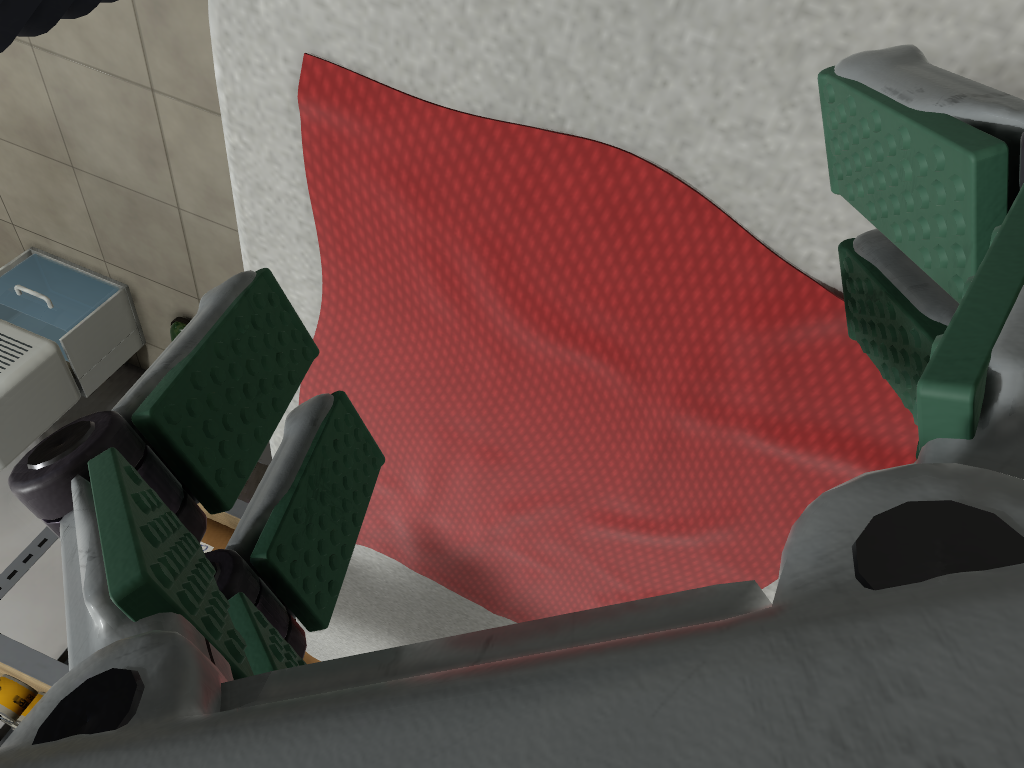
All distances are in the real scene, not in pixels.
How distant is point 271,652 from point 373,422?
0.349 m

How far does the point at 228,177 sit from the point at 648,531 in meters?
1.460

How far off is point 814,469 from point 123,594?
0.328 meters

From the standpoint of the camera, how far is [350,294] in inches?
14.35

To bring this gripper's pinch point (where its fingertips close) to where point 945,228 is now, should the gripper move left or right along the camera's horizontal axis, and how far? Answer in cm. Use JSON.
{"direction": "right", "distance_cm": 4.1}

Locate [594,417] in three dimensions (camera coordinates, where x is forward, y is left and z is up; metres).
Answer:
(0.365, -0.043, -0.018)

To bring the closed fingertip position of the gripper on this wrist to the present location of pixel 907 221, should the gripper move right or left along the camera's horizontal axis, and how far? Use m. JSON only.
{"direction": "right", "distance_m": 0.042}

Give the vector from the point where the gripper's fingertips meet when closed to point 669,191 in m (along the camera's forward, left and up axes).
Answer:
(0.135, -0.050, 0.060)

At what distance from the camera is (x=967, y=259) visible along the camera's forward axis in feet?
0.256

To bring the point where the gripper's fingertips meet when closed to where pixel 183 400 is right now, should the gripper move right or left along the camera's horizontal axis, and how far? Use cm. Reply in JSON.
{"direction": "left", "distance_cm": 5.7}

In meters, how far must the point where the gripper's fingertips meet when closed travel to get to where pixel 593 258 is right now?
0.175

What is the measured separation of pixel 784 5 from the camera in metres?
0.211

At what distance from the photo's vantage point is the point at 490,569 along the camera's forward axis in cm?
51.9

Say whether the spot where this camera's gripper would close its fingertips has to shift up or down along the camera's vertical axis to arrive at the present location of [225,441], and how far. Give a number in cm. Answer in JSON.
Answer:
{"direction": "down", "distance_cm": 2.2}

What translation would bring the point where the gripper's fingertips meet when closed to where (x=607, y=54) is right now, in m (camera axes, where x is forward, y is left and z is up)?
(0.110, -0.024, 0.100)

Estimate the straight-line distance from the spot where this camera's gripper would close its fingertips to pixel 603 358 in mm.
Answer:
207

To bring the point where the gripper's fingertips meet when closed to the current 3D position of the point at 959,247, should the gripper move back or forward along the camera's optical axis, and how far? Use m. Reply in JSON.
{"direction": "back", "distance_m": 0.050}

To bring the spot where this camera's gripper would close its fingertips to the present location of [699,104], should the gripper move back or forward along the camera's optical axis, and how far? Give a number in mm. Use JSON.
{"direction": "forward", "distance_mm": 111}

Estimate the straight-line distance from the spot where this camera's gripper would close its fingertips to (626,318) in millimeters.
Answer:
190

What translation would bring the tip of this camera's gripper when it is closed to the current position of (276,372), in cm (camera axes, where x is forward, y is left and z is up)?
(-0.3, 5.2, -1.1)
